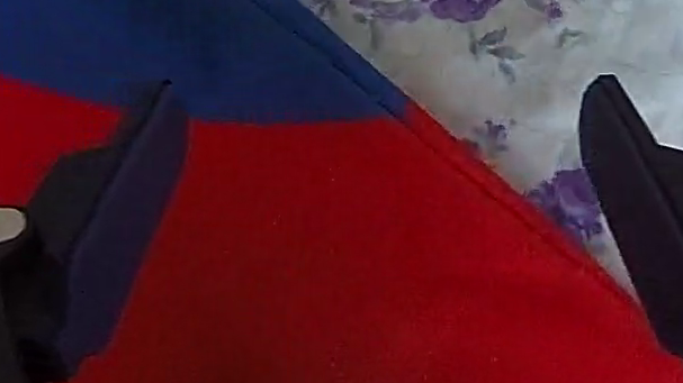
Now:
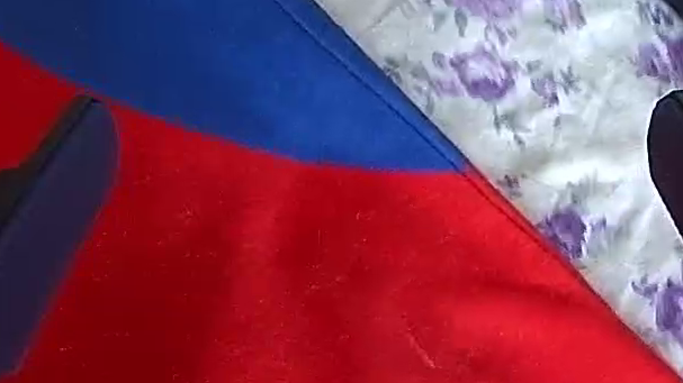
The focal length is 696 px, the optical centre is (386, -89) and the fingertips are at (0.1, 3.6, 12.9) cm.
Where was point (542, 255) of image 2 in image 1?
[524, 236]
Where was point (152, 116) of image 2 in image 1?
[54, 89]
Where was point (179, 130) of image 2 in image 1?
[80, 102]
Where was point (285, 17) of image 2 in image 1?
out of view
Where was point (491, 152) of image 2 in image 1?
[464, 90]
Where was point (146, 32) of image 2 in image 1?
out of view
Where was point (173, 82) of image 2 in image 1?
[71, 47]
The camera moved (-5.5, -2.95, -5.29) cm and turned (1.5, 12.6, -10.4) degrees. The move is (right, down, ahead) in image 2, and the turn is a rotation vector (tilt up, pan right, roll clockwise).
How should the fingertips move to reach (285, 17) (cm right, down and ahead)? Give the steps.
Same point in image 1: out of view, so can't triangulate
Depth by eye ≈ 19.1 cm
Right of the camera = (x - centre x) × depth / focal length = (285 - 386) × 19.1 / 696 = -2.8 cm
Down from the camera = (y - centre y) × depth / focal length = (17 - (-89)) × 19.1 / 696 = 2.9 cm
From the fingertips = (right, down, depth) - fingertips = (-2.8, 2.9, 19.1) - (0.1, 3.6, 12.9) = (-2.9, -0.7, 6.2) cm
Would closing now pinch that exact spot? no
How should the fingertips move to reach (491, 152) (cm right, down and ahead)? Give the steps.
Same point in image 1: (464, 90)
Lens distortion: small
Corrected for the turn = (464, 90) rotated by (-1.5, -12.6, 10.4) degrees = (275, 108)
Parallax in x = 275 - 491 = -216 px
Pixels from centre = 275 - 386 = -111 px
Depth = (focal length × move right - pixels from centre × move ahead) / parallax = (696 × (-5.5) - (-111) × (-5.29)) / (-216) = (-3828 - 587.19) / (-216) = -4415.19 / (-216) = 20.4 cm
Right of the camera ≈ 3.2 cm
Down from the camera ≈ 7.5 cm
From the fingertips = (right, down, depth) - fingertips = (3.2, 7.5, 20.4) - (0.1, 3.6, 12.9) = (3.1, 3.9, 7.5) cm
Would closing now pinch that exact spot? no
